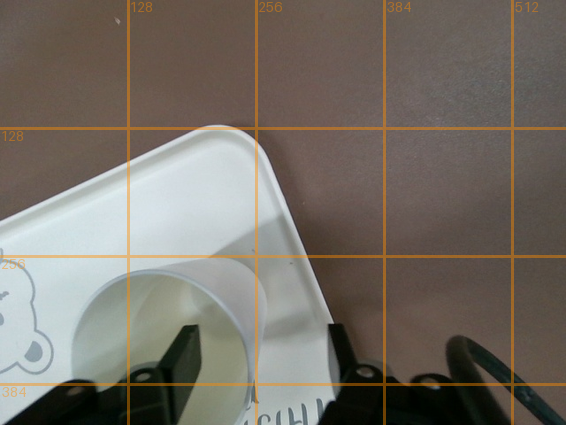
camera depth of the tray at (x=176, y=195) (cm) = 21.0
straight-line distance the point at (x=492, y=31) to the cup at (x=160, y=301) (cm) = 23.5
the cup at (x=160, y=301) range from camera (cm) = 18.9
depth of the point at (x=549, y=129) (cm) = 18.4
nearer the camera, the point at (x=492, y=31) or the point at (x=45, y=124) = point at (x=492, y=31)
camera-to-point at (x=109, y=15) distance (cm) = 21.3
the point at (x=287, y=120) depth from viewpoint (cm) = 20.3
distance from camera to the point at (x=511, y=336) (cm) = 19.3
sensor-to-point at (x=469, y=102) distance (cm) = 18.9
